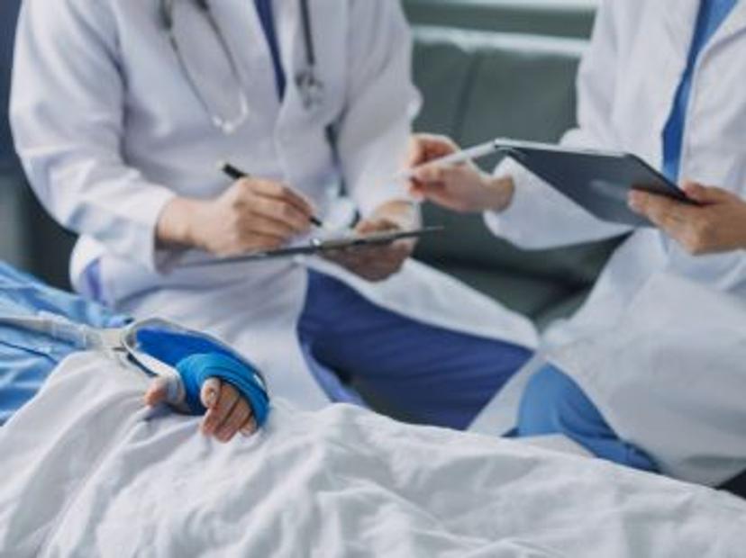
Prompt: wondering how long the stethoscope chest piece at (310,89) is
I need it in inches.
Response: 1.9 inches.

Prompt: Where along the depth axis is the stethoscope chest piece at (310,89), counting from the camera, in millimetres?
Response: 1967 millimetres.

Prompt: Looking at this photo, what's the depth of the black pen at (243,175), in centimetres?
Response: 183.2 centimetres.

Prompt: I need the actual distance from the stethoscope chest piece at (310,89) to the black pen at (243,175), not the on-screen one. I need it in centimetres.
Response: 18.4 centimetres.

